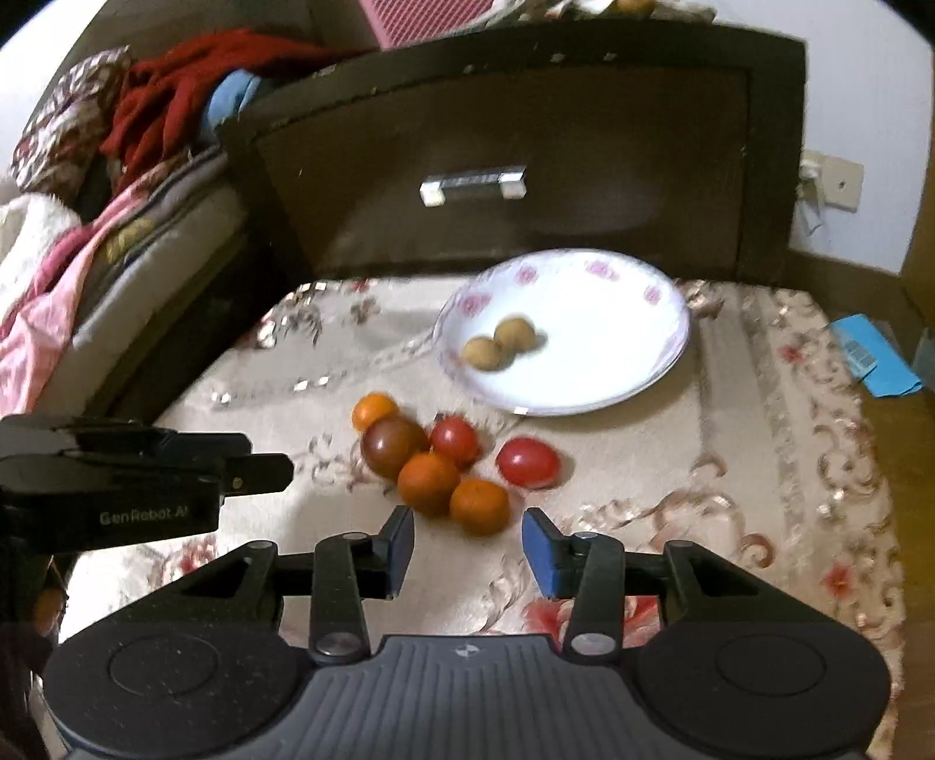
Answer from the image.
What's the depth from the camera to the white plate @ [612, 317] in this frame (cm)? That's 31.5 centimeters.
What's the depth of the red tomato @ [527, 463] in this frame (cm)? That's 23.3 centimeters.
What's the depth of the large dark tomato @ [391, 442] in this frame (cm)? That's 24.9 centimeters.
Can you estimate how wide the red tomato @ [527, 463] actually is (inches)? 1.4 inches, roughly.
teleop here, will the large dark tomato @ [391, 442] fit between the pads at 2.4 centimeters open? no
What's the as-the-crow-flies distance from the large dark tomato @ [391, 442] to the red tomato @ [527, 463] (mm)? ~79 millimeters
